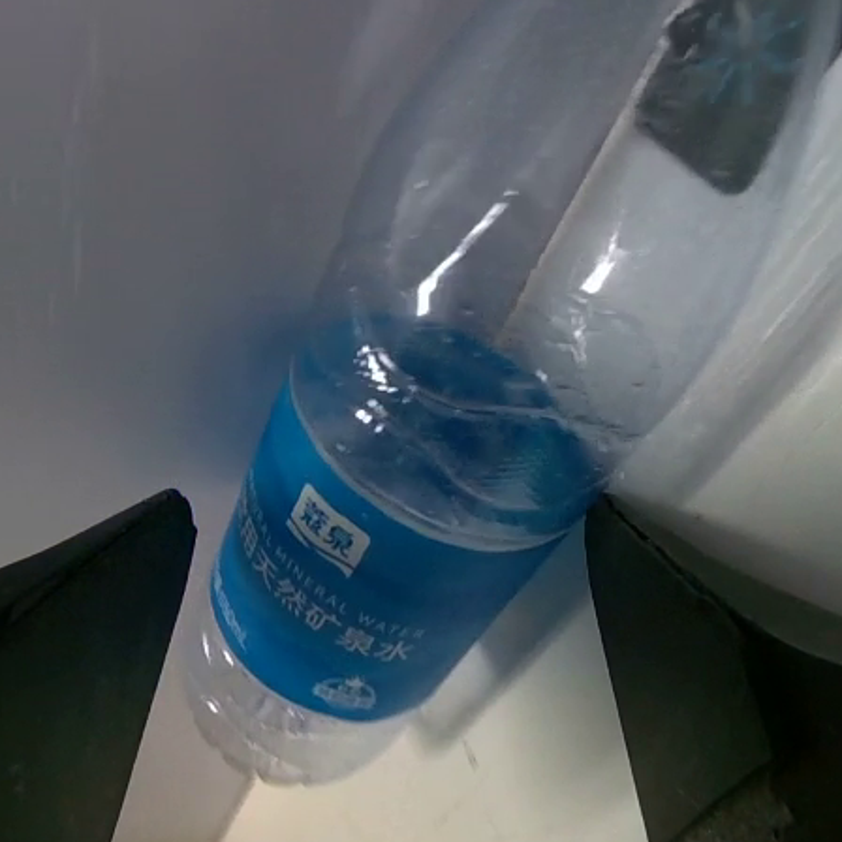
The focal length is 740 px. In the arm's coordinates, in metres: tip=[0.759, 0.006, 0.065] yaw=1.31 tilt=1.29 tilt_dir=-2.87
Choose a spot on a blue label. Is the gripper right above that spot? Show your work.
Blue label: pixel (384, 587)
Where the gripper would land: (390, 512)
Error right in the picture: about 0.013 m
Error up in the picture: about -0.013 m
Picture right, in the arm's axes = (cos(yaw), sin(yaw)) = (cos(1.31), sin(1.31)) = (0.258, 0.966)
Picture up, in the arm's axes = (-sin(yaw), cos(yaw)) = (-0.966, 0.258)
Move = error right * picture right + error up * picture up = 0.013 * (0.258, 0.966) + (-0.013) * (-0.966, 0.258) = (0.016, 0.009) m
Target = tip + move = (0.759, 0.006) + (0.016, 0.009) = (0.775, 0.015) m
Length of the move = sqrt(0.016^2 + 0.009^2) = 0.018 m
Lined up (within 0.02 m)? 0.018 < 0.02, so yes
